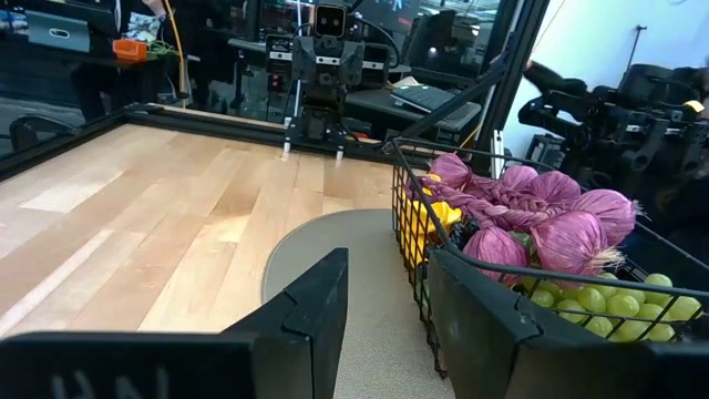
Given the point at (420, 278) and the point at (386, 341), return the one closer to the camera. Answer in a sentence. That's the point at (386, 341).
What's the camera depth reading for the point at (124, 223)? Answer in mm. Tell me briefly. About 394 mm.
Tell me the distance from the viewpoint to the point at (597, 40). Answer in mm. Answer in a sentence. It's 1817 mm away.
What depth would a depth sensor at the camera report for the point at (406, 374)? Answer in mm. Answer in a sentence. The camera is 284 mm from the point at (406, 374).
